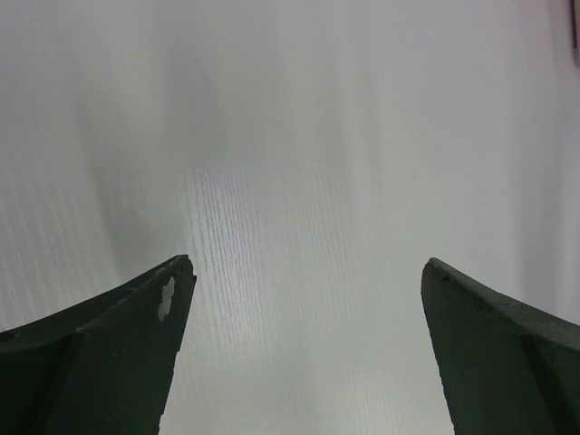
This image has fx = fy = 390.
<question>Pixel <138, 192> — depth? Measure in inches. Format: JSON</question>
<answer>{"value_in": 8.1}</answer>
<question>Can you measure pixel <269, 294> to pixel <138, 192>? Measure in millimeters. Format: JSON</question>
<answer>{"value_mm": 101}</answer>
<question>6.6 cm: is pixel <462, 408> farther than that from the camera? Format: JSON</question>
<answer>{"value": true}</answer>
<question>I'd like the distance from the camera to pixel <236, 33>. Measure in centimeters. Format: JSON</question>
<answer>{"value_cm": 23.0}</answer>
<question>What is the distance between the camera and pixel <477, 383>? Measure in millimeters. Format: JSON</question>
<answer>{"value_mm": 98}</answer>
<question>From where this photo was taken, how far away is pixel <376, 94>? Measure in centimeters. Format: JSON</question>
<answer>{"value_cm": 29.4}</answer>
